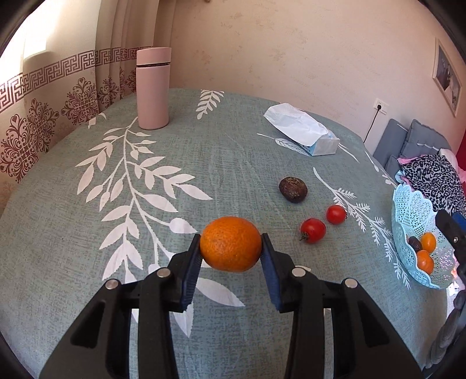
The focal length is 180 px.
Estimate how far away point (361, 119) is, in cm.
100.9
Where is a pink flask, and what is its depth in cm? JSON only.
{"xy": [152, 87], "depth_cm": 25.6}
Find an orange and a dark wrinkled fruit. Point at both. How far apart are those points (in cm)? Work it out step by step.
Orange: at (230, 243), depth ≈ 9.7 cm
Dark wrinkled fruit: at (293, 189), depth ≈ 21.9 cm
Difference in the image plane ≈ 8.6 cm
Depth difference = 21.9 − 9.7 = 12.2 cm
Straight-line distance = √(difference in the image plane² + depth difference²) = √(8.6² + 12.2²) = 14.9 cm
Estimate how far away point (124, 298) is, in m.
0.059
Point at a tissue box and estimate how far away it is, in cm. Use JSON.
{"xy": [308, 131], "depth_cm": 30.5}
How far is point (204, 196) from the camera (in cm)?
21.0
